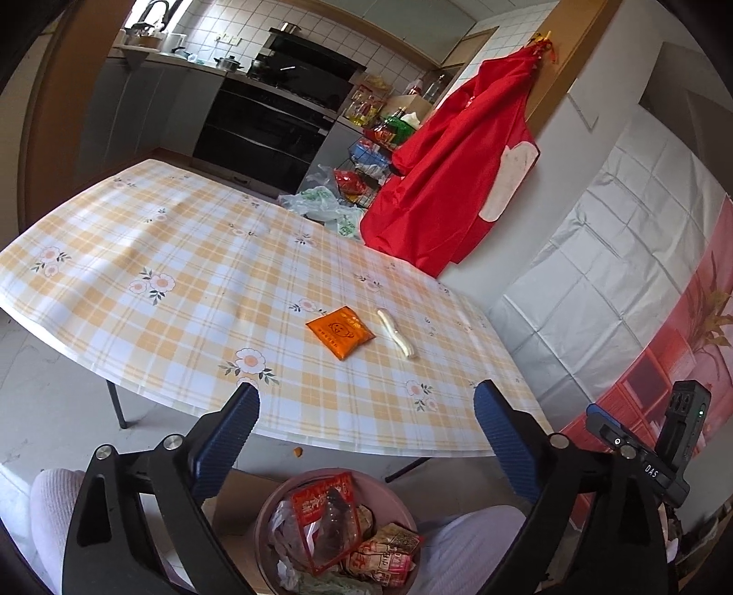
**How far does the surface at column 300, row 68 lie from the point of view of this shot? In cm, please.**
166.1 cm

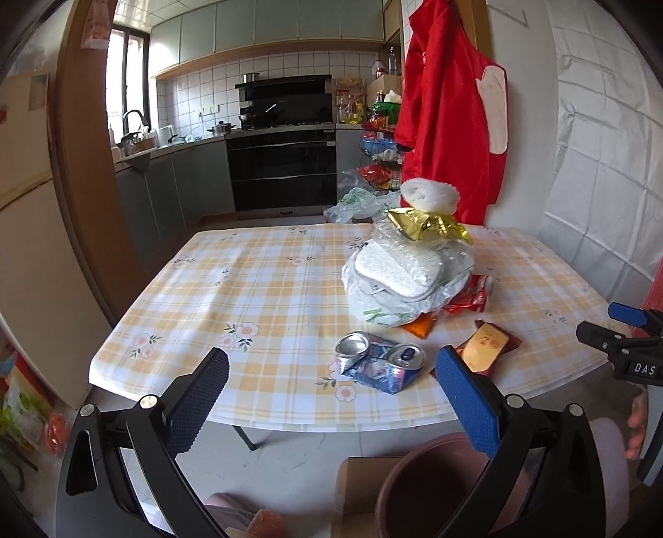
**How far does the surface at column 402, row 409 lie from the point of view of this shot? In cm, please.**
27.9 cm

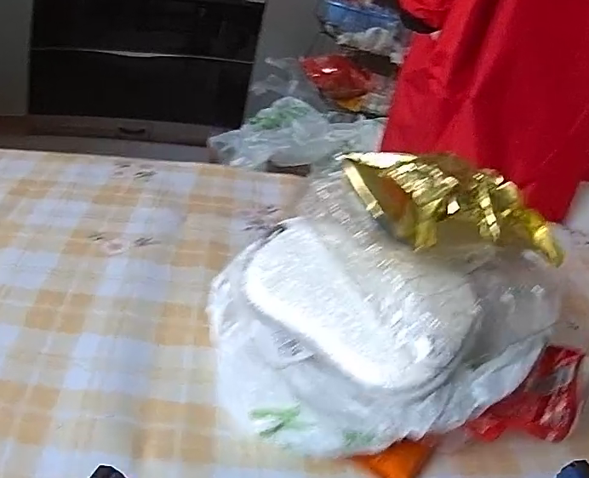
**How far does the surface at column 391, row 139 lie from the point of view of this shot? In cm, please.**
101.2 cm

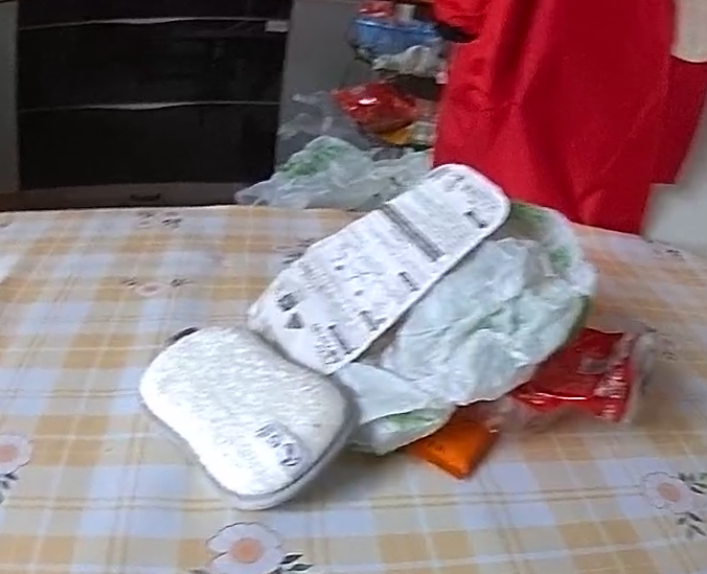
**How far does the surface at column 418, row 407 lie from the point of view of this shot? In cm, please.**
33.8 cm

